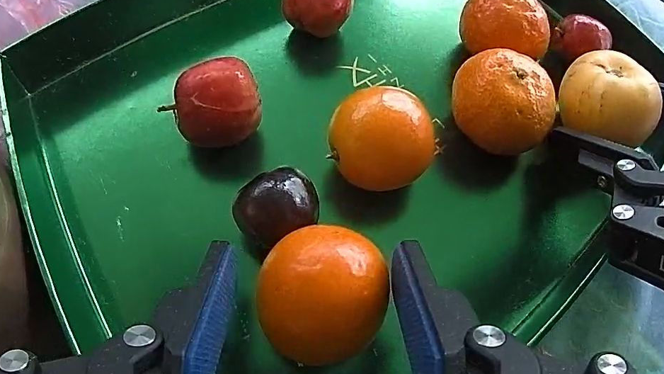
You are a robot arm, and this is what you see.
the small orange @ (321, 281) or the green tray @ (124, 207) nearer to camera The small orange is closer to the camera.
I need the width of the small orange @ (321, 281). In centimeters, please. It's about 3.3 centimeters across.
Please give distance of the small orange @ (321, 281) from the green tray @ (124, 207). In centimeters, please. About 9.9 centimeters.
